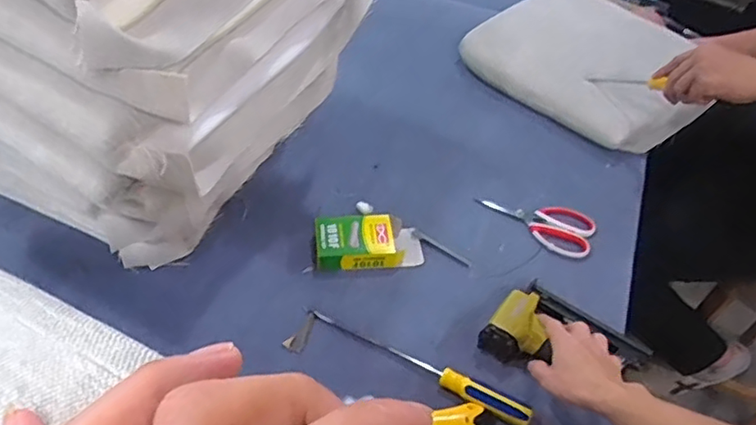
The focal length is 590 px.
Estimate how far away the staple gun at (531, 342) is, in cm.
75.2
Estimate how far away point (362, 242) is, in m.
0.84
